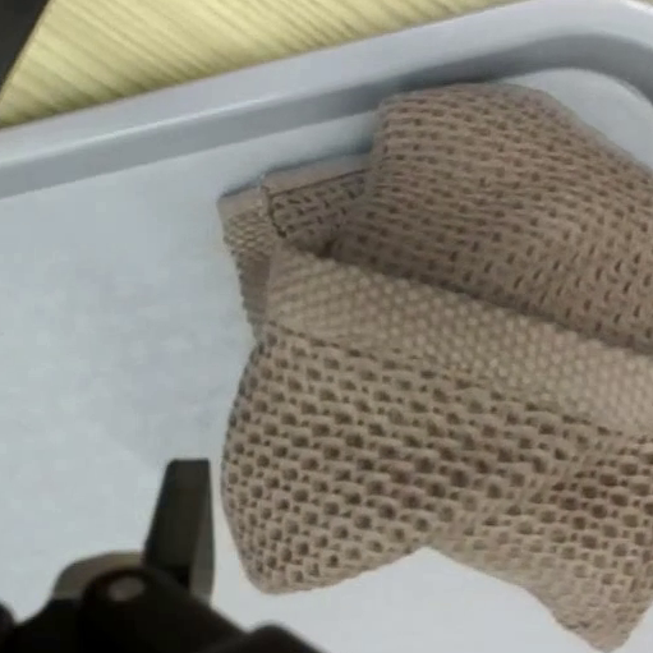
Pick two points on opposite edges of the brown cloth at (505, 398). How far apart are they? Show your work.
Physical size: about 12.8 cm
Edge pixels: (502, 85), (507, 579)
Size in pixels = sqrt((507 - 502)^2 + (579 - 85)^2) = 494 px
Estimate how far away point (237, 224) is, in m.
0.276
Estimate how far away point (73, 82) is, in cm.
27.9
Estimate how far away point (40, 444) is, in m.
0.319
